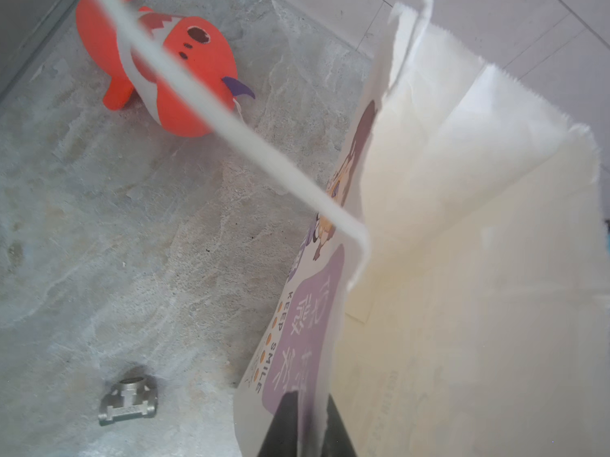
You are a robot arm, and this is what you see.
Say whether pixel [27, 328] is located less than 5 inches from the camera that shot this. Answer: no
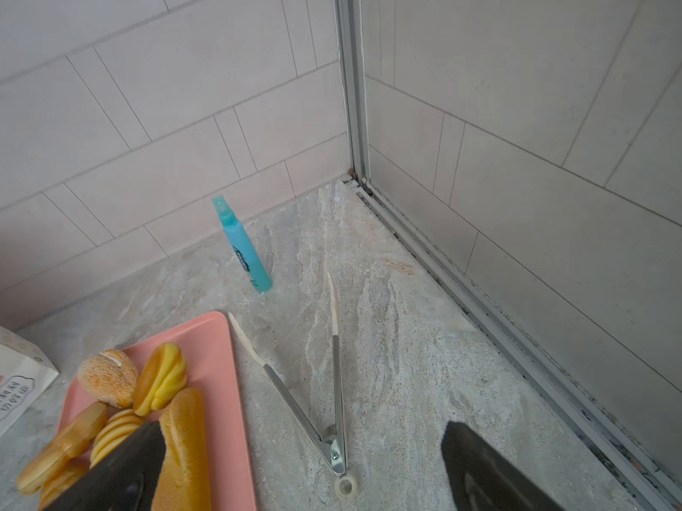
Say whether pixel [70, 352] is located less than 9 inches from the camera that shot this. Answer: no
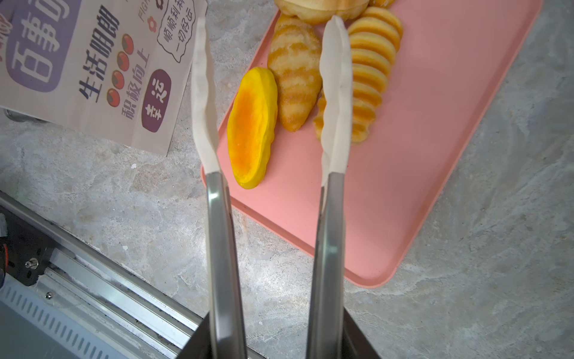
Say whether pixel [143, 313] is located less than 20 inches from the camera that shot this. Answer: yes
